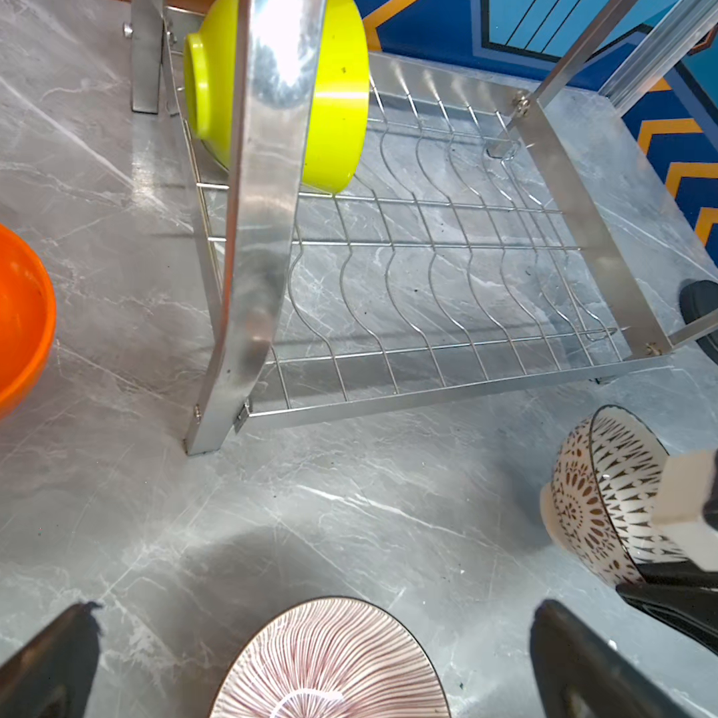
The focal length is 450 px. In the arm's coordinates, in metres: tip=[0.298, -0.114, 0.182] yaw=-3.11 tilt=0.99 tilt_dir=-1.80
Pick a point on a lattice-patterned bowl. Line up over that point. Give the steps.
Lattice-patterned bowl: pixel (596, 497)
Spot straight below the gripper: (205, 621)
Gap right in the picture ≈ 0.204 m
Gap up in the picture ≈ 0.058 m
Picture right, in the arm's axes = (cos(yaw), sin(yaw)) = (cos(-3.11), sin(-3.11)) = (-1.000, -0.032)
Picture up, in the arm's axes = (-sin(yaw), cos(yaw)) = (0.032, -1.000)
Move = gap right * picture right + gap up * picture up = 0.204 * (-1.000, -0.032) + 0.058 * (0.032, -1.000) = (-0.202, -0.065) m
Goal = tip + move = (0.298, -0.114) + (-0.202, -0.065) = (0.096, -0.179) m
Distance to move = sqrt((-0.202)^2 + (-0.065)^2) = 0.212 m
Lined up before moving (within 0.02 m)? 0.212 >= 0.02, so no
